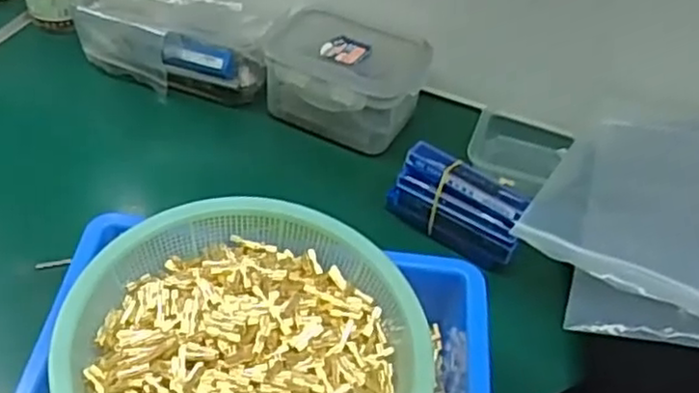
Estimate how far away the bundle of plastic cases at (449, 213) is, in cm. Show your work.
Edges: (399, 171), (517, 241)
Physical size: about 9.8 cm
Apparent size = sqrt((517 - 399)^2 + (241 - 171)^2) = 137 px
Focal length: about 710 px
Depth = focal length * physical size / apparent size = 710 * 9.8 / 137 = 50.8 cm
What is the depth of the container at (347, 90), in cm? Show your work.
Edges: (263, 51), (418, 97)
Physical size: about 13.6 cm
Apparent size = sqrt((418 - 263)^2 + (97 - 51)^2) = 162 px
Depth = focal length * physical size / apparent size = 710 * 13.6 / 162 = 59.6 cm
